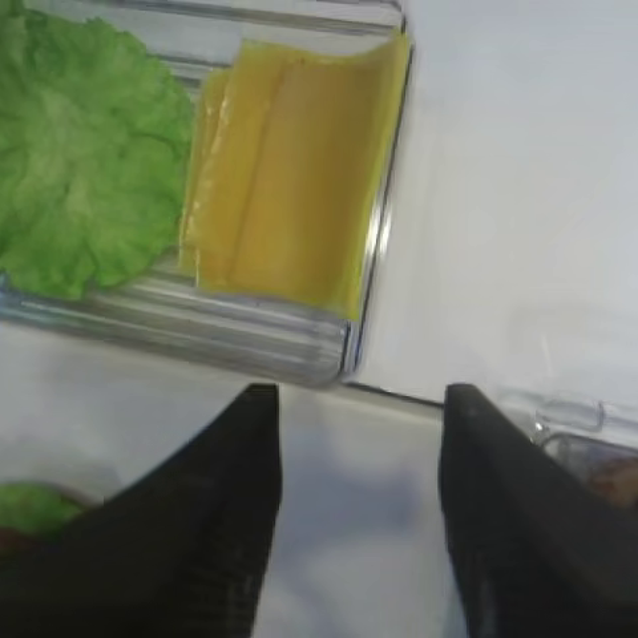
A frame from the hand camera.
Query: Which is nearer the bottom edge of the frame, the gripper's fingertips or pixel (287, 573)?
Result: pixel (287, 573)
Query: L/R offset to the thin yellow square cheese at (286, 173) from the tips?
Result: left: 2.9cm
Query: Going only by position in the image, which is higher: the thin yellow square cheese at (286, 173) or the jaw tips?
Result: the thin yellow square cheese at (286, 173)
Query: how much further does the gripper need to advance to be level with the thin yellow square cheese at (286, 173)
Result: 15.8cm
